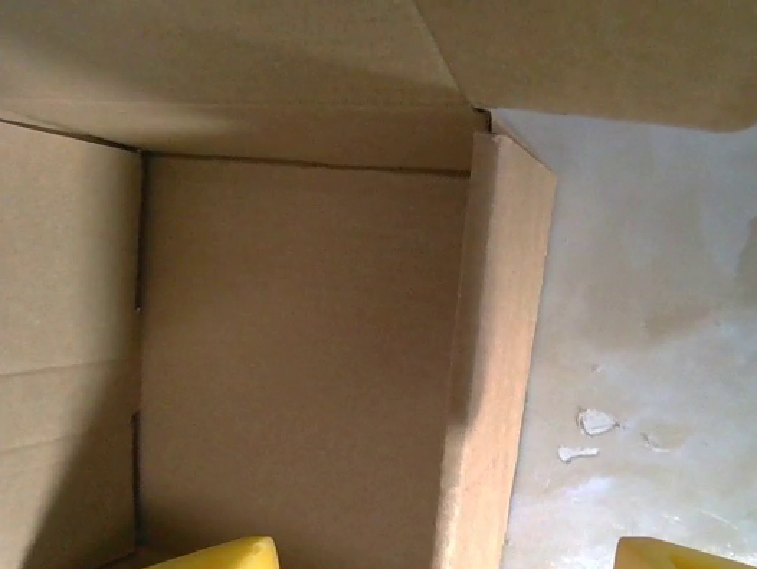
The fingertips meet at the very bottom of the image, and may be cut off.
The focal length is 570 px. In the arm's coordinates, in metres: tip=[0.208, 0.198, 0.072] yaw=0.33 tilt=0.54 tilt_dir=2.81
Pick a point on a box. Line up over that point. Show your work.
Box: pixel (265, 236)
Where the gripper would land: (549, 454)
Error right in the picture ≈ -0.093 m
Error up in the picture ≈ 0.061 m
Picture right, in the arm's axes = (cos(yaw), sin(yaw)) = (cos(0.33), sin(0.33)) = (0.946, 0.324)
Picture up, in the arm's axes = (-sin(yaw), cos(yaw)) = (-0.324, 0.946)
Move = error right · picture right + error up · picture up = -0.093 · (0.946, 0.324) + 0.061 · (-0.324, 0.946) = (-0.108, 0.028) m
New position = tip + move = (0.208, 0.198) + (-0.108, 0.028) = (0.100, 0.226) m
Distance to move = √((-0.108)² + 0.028²) = 0.112 m
Lined up to begin with (within 0.02 m)? 0.112 ≥ 0.02, so no
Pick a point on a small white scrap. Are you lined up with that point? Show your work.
Small white scrap: pixel (595, 424)
Where the gripper would land: (549, 454)
Error right in the picture ≈ 0.012 m
Error up in the picture ≈ 0.010 m
Picture right, in the arm's axes = (cos(yaw), sin(yaw)) = (cos(0.33), sin(0.33)) = (0.946, 0.324)
Picture up, in the arm's axes = (-sin(yaw), cos(yaw)) = (-0.324, 0.946)
Move = error right · picture right + error up · picture up = 0.012 · (0.946, 0.324) + 0.010 · (-0.324, 0.946) = (0.008, 0.013) m
New position = tip + move = (0.208, 0.198) + (0.008, 0.013) = (0.216, 0.211) m
Distance to move = √(0.008² + 0.013²) = 0.015 m
Lined up (within 0.02 m)? 0.015 < 0.02, so yes
